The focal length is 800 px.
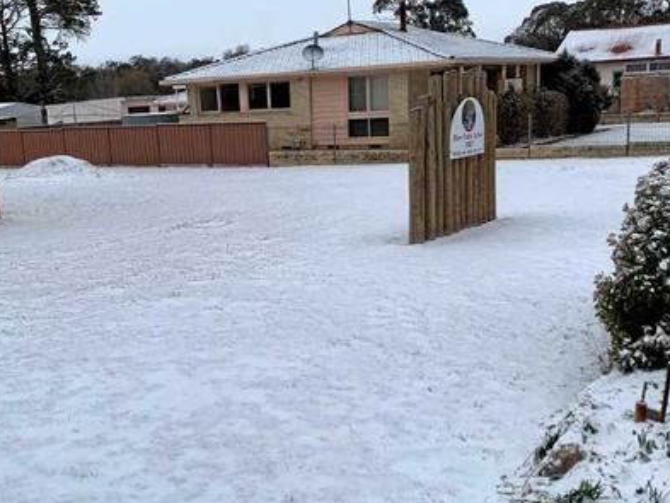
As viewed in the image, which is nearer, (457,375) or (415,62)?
(457,375)

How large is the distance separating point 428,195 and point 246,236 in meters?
2.72

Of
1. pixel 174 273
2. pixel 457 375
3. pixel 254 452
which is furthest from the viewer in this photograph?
pixel 174 273

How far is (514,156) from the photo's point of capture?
20.4m

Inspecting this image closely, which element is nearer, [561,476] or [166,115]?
[561,476]

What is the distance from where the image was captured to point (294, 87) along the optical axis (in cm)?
2491

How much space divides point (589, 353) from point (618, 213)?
6061mm

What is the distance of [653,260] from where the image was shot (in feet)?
16.1

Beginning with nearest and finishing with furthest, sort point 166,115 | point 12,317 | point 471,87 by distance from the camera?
point 12,317
point 471,87
point 166,115

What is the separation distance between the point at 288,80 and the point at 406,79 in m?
3.78

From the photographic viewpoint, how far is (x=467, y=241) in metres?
10.0

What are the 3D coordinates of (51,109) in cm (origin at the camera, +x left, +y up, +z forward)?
(1400, 701, 3828)

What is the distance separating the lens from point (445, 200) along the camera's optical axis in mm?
10309

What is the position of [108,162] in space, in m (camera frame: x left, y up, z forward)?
(7.19, 2.81, 24.70)

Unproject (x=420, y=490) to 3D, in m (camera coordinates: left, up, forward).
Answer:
(-0.41, -1.17, 3.97)

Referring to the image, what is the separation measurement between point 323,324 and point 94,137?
787 inches

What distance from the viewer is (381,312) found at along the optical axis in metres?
6.96

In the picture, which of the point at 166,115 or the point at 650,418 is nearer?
the point at 650,418

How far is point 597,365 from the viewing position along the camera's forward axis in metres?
5.62

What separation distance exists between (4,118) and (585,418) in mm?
33811

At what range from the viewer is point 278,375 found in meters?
5.50

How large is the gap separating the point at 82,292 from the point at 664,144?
15.5 metres

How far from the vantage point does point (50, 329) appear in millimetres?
6737
